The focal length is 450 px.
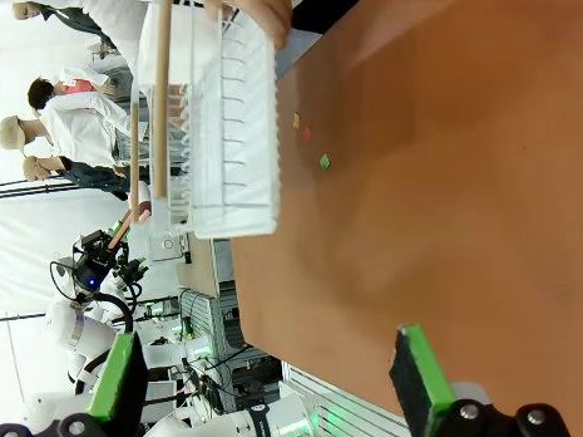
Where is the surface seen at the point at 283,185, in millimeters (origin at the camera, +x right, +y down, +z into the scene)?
(-16, -71, 965)

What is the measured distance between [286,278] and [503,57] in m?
0.70

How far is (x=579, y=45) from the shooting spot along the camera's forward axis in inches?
12.55

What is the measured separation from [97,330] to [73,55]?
280.0 cm

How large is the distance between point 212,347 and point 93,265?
1101 millimetres

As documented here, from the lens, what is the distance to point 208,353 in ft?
6.80

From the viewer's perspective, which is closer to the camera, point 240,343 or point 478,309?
point 478,309

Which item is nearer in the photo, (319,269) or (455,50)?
(455,50)

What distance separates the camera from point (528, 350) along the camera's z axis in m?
0.41

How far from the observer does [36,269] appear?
2696mm

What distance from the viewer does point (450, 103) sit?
19.10 inches

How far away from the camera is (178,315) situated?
2.71 metres

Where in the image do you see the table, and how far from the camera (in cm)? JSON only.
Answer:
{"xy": [500, 171], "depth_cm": 43.0}

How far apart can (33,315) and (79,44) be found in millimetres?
2033

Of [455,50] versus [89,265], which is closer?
[455,50]

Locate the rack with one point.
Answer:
(231, 133)

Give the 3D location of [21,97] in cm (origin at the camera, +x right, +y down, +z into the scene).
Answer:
(-197.2, -90.5, 285.0)

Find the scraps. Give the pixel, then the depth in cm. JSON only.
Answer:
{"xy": [325, 162], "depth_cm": 77.8}

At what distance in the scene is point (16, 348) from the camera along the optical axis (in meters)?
2.63

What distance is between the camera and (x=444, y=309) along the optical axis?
0.53m
